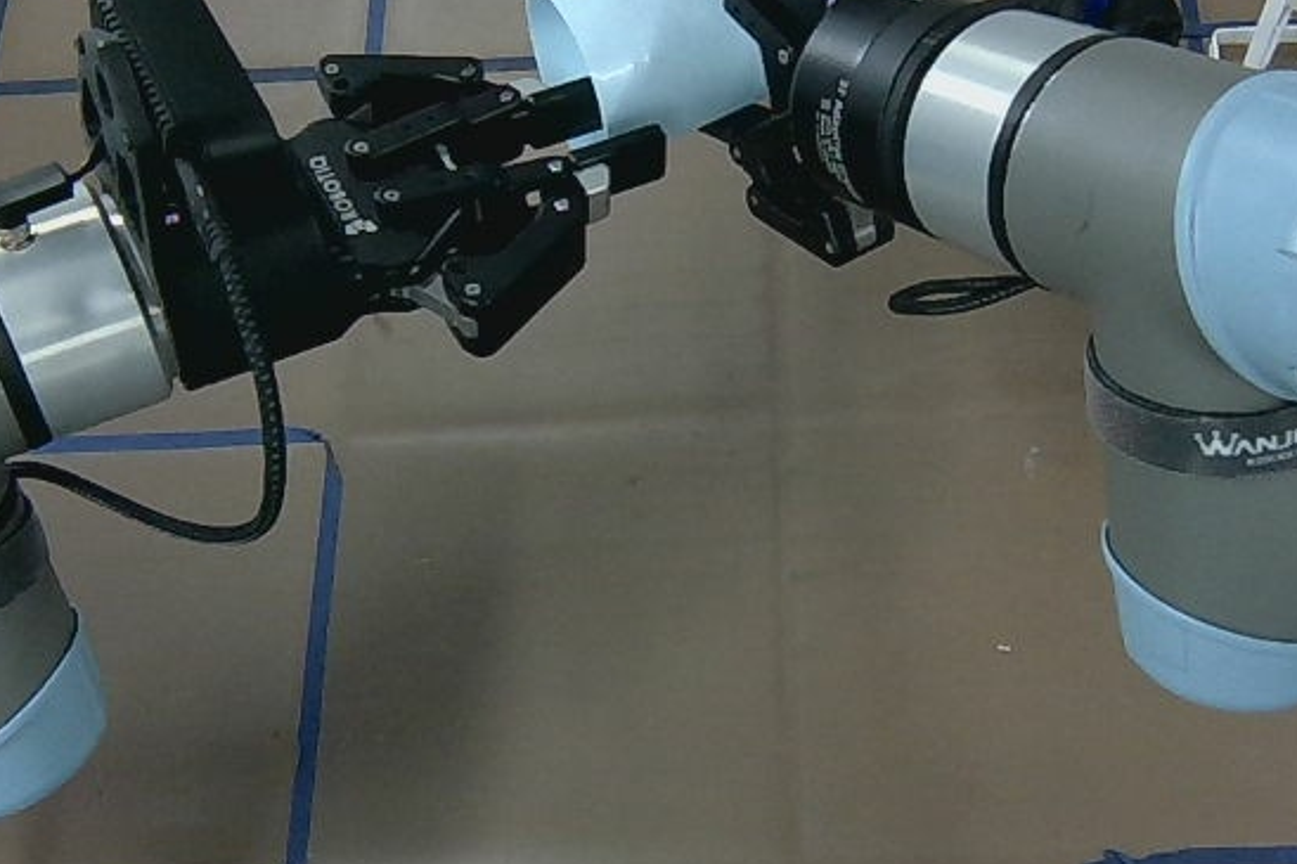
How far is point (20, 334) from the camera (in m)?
0.492
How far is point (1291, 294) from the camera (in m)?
0.392
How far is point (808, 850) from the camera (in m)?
0.790
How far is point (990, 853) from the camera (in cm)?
78.2
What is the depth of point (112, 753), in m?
0.828
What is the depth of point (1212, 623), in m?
0.484
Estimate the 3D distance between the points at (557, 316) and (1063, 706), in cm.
34.5
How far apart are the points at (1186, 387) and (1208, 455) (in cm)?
2.3
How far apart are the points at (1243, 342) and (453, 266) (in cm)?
25.8
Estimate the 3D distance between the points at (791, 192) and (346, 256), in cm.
18.3
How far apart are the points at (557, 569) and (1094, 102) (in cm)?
48.7
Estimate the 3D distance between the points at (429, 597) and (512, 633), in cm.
5.1
